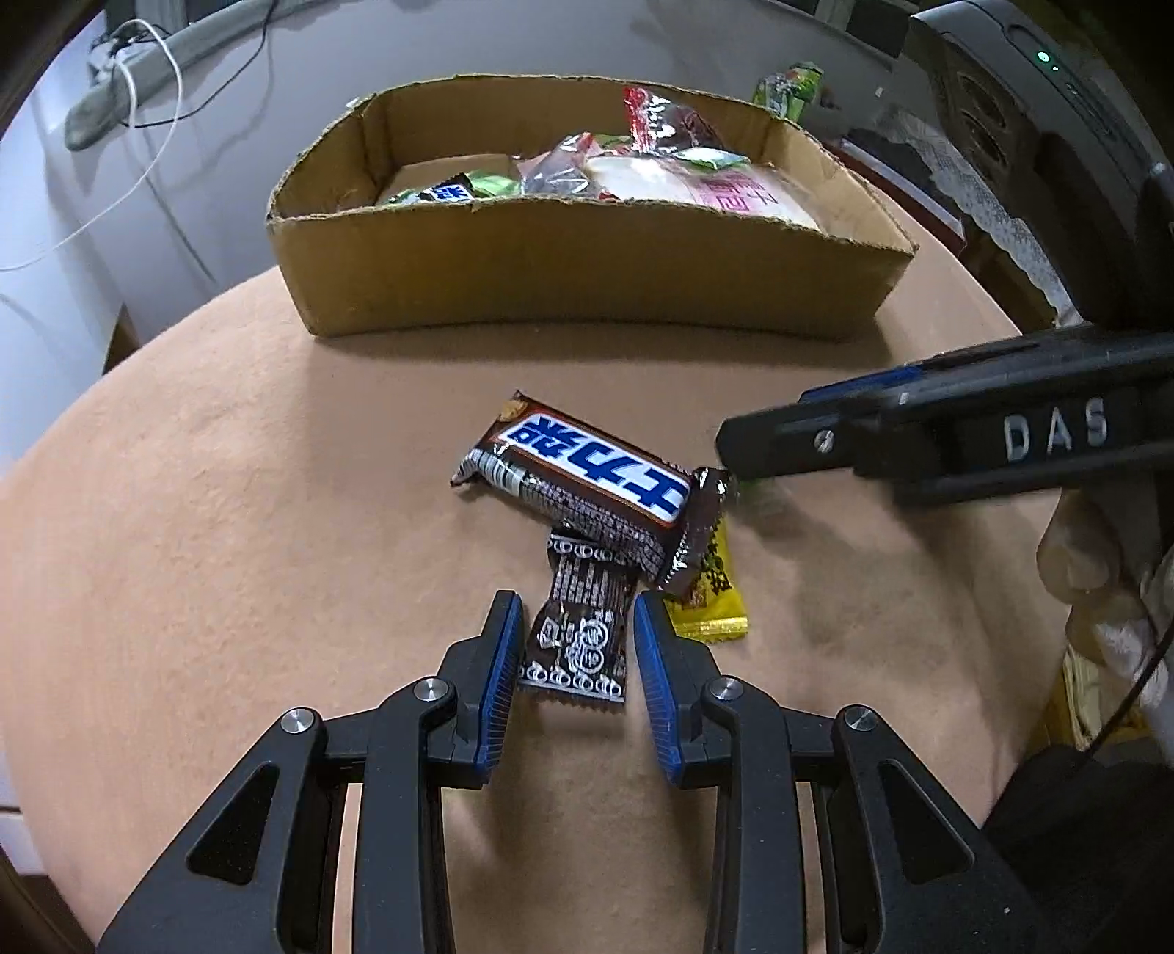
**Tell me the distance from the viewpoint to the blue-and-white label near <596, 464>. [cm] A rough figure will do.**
12

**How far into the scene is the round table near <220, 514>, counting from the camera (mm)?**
122

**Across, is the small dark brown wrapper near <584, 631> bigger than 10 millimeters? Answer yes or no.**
Yes.

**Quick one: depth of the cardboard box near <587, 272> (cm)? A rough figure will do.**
14

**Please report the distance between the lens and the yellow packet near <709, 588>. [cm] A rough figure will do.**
12

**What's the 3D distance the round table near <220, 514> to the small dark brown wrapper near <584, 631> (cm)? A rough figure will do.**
13

